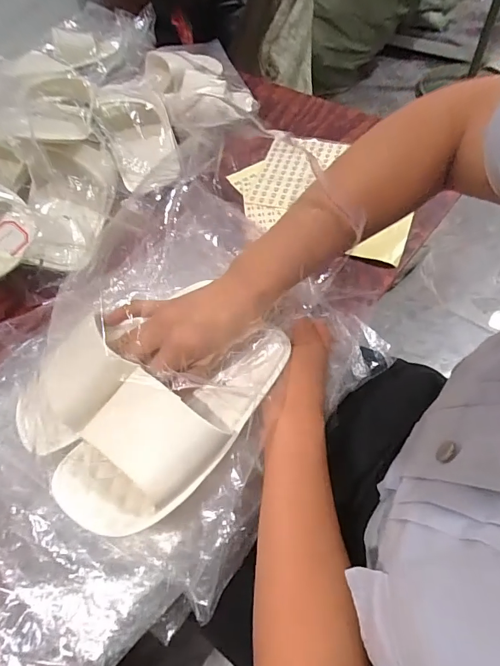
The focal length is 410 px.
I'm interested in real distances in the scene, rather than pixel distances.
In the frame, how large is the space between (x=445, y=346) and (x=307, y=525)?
108.2cm

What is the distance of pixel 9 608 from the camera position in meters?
0.325

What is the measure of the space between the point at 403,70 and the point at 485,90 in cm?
236.4

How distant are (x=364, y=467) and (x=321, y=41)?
2.066m

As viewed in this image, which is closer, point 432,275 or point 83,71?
point 83,71

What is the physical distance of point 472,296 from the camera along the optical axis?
1.329 meters

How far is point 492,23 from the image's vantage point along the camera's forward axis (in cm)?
180.4

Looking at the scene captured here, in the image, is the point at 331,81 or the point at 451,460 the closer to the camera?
the point at 451,460

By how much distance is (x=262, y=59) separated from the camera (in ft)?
3.531

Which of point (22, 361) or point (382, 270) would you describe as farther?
point (382, 270)

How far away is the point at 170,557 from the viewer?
34.4 cm

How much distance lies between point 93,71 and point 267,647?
942mm

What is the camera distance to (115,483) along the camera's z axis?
0.322 meters

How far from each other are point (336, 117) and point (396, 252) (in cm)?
33.1

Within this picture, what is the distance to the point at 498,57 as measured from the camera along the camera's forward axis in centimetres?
194.3

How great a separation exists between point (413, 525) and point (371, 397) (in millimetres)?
324

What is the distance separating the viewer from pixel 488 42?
1.874 m

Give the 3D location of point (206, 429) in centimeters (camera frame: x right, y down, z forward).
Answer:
(-3.4, 7.6, 32.2)

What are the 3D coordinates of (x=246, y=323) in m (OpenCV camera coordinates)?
(-0.003, -0.008, 0.353)

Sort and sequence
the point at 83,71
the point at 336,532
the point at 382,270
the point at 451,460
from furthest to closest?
the point at 83,71 → the point at 382,270 → the point at 336,532 → the point at 451,460

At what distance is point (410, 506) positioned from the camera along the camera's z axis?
0.820 ft

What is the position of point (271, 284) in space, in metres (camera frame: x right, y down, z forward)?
(0.019, -0.042, 0.355)

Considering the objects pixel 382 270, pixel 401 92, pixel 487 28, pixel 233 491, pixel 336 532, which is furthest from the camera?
pixel 401 92
